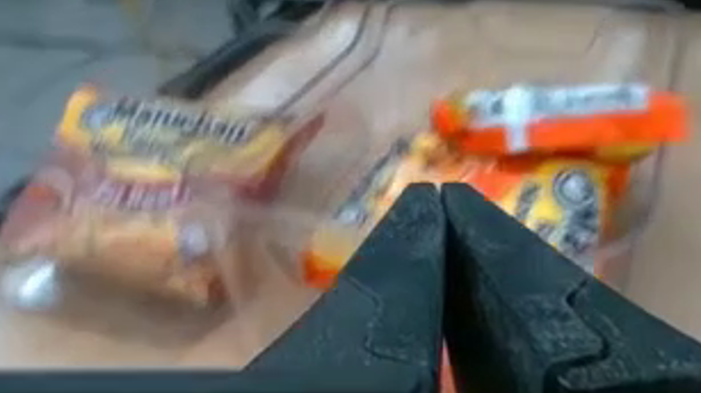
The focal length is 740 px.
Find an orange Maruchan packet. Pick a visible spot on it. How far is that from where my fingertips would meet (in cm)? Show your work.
Where the fingertips would meet: pixel (449, 217), depth ≈ 11.0 cm
Orange Maruchan packet: pixel (606, 124), depth ≈ 32.6 cm
Ahead = object depth − fingertip depth = 32.6 − 11.0 = 21.6 cm
Right of the fingertips ≈ 8.9 cm
Down from the fingertips ≈ -0.3 cm
Distance = √(ahead² + right² + down²) = √(21.6² + 8.9² + (-0.3)²) = 23.4 cm
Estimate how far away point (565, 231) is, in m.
0.308
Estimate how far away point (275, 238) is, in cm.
41.2
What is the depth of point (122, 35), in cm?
353.5
